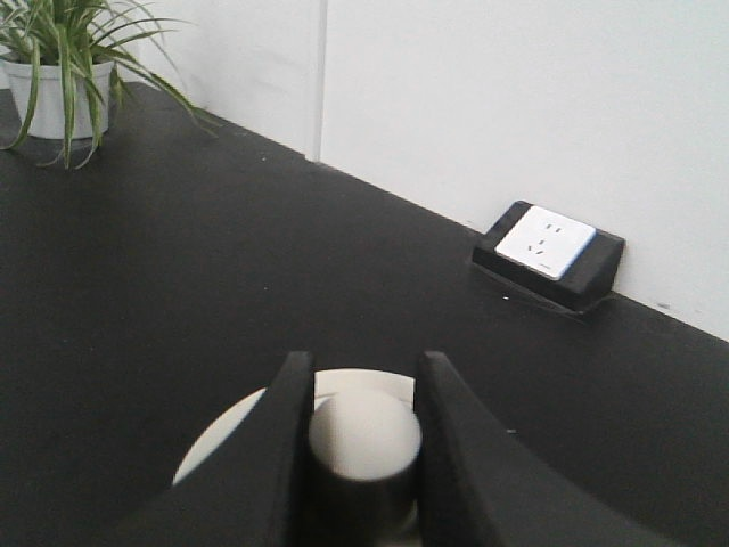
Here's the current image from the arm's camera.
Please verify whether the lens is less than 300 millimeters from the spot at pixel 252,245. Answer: no
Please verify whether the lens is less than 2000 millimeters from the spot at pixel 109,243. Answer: yes
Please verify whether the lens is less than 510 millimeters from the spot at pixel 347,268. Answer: no
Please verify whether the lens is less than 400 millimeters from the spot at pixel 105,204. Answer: no
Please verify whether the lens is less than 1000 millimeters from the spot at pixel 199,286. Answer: yes
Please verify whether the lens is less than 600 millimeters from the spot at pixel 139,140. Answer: no
